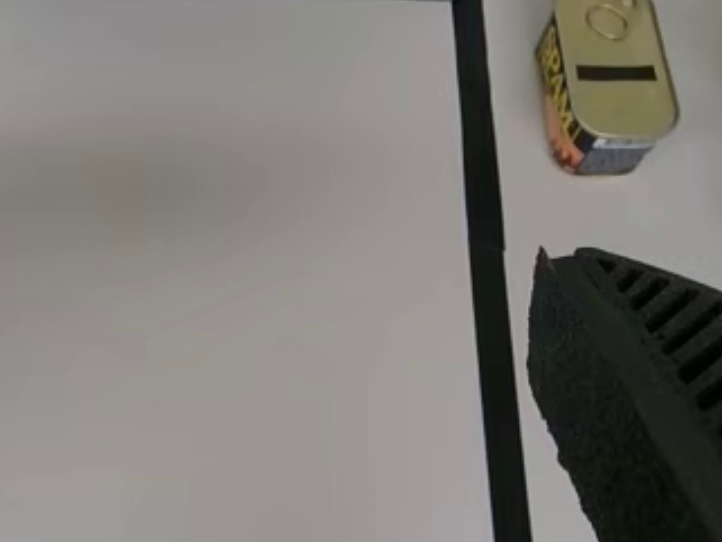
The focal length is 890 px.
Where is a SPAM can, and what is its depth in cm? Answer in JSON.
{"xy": [612, 106], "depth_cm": 45.5}
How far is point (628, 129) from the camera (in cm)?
44.9
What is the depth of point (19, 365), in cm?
44.1
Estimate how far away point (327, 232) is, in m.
0.474
